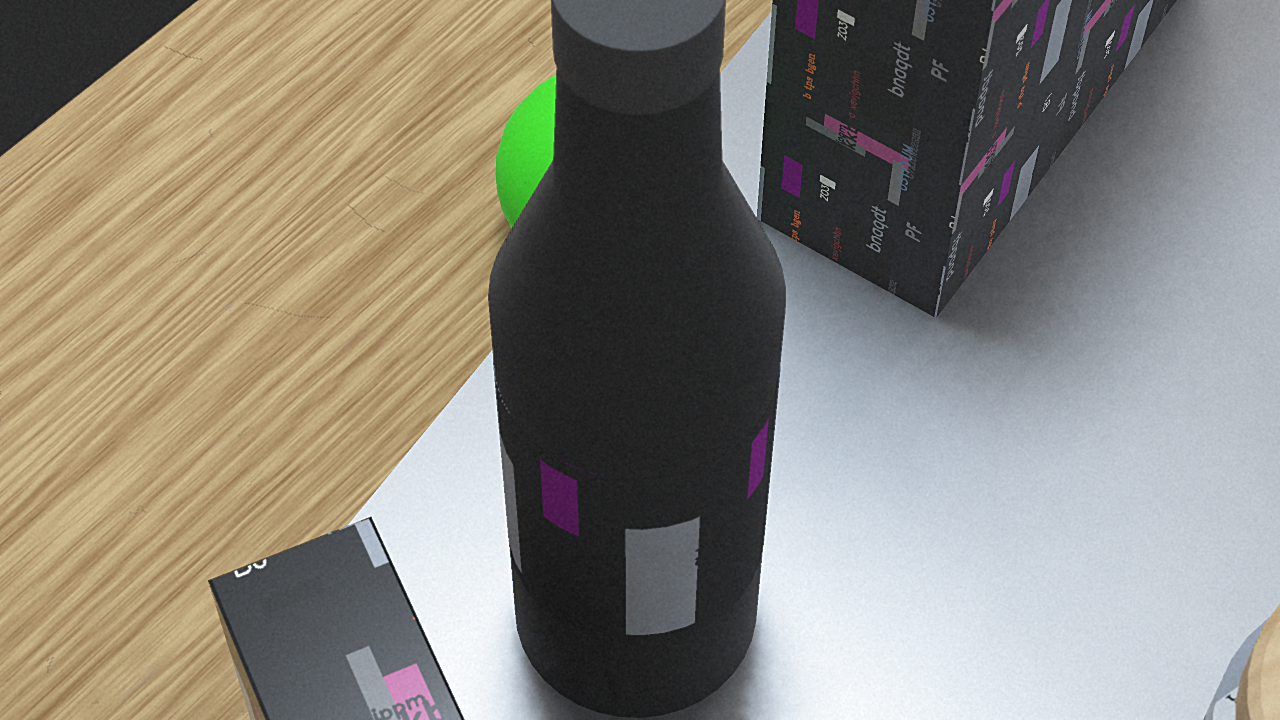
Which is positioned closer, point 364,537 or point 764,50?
point 364,537

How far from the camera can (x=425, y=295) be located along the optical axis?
665 mm

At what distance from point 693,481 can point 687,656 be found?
82 millimetres

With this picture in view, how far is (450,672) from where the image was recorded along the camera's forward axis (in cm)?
60.4

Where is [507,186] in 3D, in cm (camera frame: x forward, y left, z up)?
(63.8, 3.4, 4.5)

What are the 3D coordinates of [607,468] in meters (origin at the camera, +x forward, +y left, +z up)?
(0.499, 0.007, -0.022)

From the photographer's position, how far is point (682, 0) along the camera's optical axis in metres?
0.417

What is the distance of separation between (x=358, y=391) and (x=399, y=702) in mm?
163

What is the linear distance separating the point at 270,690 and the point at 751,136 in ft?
0.839

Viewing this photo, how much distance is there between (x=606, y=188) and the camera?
445mm

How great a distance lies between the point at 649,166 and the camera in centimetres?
43.8

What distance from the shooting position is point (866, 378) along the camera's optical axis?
0.650 metres

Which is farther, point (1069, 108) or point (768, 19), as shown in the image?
point (768, 19)

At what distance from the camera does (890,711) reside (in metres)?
0.599

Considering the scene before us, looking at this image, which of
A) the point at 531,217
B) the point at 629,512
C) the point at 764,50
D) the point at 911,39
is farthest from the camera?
the point at 764,50

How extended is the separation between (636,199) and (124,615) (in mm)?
229

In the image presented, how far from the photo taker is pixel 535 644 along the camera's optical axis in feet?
1.940
